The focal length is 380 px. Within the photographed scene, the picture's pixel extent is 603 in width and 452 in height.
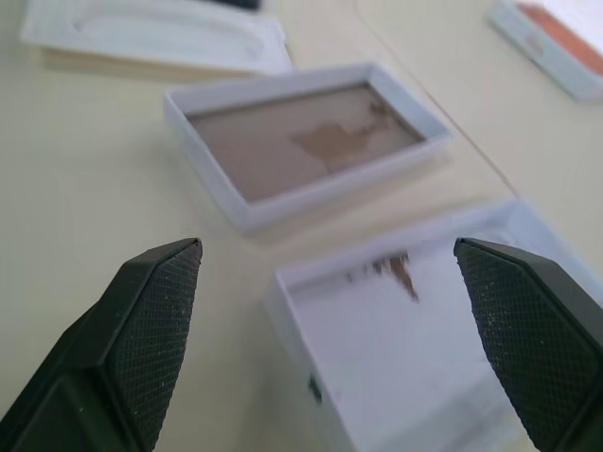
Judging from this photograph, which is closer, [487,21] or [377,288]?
[377,288]

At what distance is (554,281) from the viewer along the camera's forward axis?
7.0 cm

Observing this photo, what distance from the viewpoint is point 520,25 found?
1.602 feet

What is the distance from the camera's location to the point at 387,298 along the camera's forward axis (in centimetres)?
19.7

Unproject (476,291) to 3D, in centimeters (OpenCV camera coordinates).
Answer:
(4.3, 1.6, 9.2)

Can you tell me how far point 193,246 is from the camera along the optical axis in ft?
0.320

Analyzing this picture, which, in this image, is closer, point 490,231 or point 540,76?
point 490,231

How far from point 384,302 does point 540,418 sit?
0.127 m

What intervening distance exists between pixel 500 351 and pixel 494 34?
566mm

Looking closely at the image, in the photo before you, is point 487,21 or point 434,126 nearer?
point 434,126

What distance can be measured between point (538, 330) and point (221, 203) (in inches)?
6.33

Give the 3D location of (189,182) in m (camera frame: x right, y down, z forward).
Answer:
(-0.063, -0.024, 0.208)

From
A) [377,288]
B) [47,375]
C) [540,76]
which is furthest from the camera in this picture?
[540,76]

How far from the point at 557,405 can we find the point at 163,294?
0.243 feet

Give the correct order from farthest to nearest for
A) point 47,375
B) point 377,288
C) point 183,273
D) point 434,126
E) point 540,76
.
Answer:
1. point 540,76
2. point 434,126
3. point 377,288
4. point 183,273
5. point 47,375

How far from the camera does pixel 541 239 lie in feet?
0.833

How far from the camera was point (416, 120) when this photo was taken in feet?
0.991

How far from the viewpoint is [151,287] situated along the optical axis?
0.069 metres

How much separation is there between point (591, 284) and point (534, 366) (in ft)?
0.710

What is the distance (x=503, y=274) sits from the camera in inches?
3.16

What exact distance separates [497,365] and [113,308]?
3.10 inches

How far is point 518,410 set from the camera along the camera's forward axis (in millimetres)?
74

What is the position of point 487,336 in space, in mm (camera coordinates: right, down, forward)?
(43, 26, 86)
